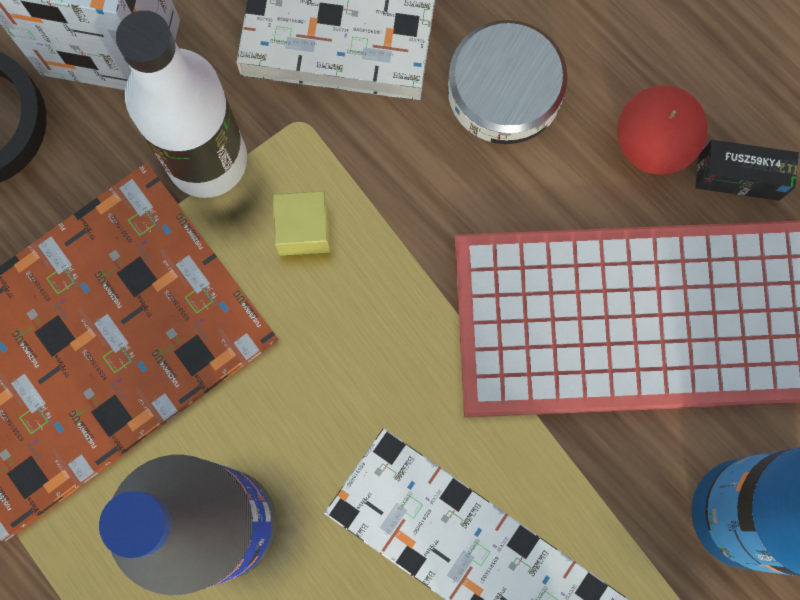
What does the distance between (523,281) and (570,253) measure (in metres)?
0.039

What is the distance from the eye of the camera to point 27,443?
856mm

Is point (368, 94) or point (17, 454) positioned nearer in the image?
point (17, 454)

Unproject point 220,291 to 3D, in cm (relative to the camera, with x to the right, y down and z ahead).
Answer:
(-12.7, -0.6, 87.6)

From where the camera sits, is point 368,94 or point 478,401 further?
point 368,94

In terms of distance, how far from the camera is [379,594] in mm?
851

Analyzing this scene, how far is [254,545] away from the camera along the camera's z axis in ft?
2.428

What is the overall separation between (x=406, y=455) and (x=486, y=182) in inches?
8.67

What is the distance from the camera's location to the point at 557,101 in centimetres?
88.0

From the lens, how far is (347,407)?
87.4 cm

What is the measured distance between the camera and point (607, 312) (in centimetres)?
87.3

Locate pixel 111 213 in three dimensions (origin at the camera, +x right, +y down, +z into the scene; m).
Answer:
(-0.207, -0.062, 0.885)

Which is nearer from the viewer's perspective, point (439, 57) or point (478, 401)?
point (478, 401)

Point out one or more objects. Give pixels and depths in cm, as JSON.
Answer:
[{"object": "bottle", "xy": [180, 108], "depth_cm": 74.2}]

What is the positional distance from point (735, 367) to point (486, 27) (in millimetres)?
299

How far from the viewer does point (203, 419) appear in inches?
34.34

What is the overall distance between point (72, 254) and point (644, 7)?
460mm

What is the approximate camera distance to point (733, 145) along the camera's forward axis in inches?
34.26
